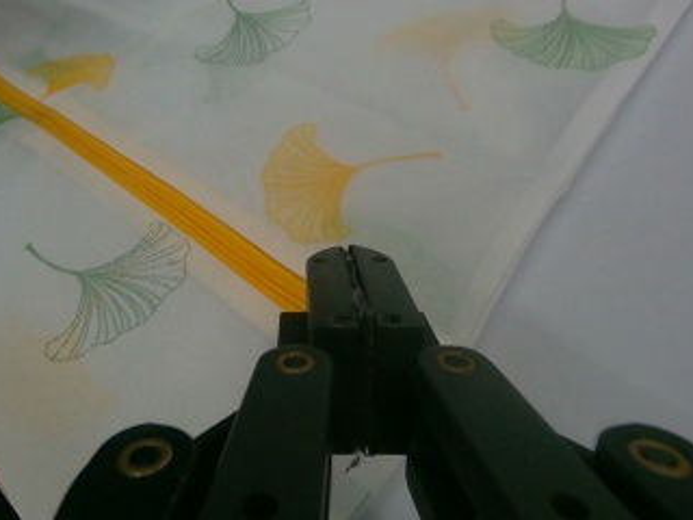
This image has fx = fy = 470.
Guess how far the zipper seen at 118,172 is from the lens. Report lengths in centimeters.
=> 18.1 cm
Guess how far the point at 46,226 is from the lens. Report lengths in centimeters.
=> 17.2 cm
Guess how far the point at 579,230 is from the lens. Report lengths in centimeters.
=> 14.9 cm
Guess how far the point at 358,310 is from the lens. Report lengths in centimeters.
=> 8.0 cm
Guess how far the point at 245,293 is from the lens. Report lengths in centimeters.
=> 14.9 cm
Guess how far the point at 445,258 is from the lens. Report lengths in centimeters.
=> 14.8 cm
